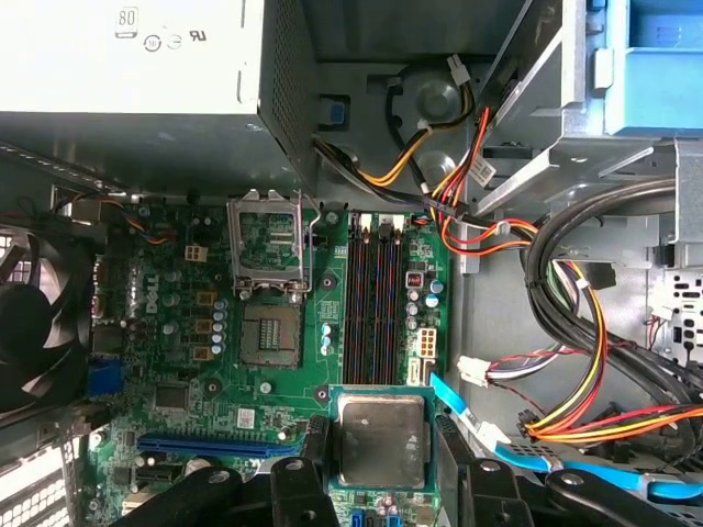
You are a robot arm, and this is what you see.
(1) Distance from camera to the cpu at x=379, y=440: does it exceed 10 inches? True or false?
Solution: false
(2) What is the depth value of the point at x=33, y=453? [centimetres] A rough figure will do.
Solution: roughly 25 centimetres
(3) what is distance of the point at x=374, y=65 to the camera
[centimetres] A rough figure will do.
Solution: roughly 31 centimetres
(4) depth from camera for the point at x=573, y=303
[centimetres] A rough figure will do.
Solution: roughly 27 centimetres
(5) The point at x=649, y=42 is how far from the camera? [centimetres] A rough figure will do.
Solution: roughly 14 centimetres
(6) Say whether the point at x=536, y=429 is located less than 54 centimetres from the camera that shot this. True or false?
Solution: true
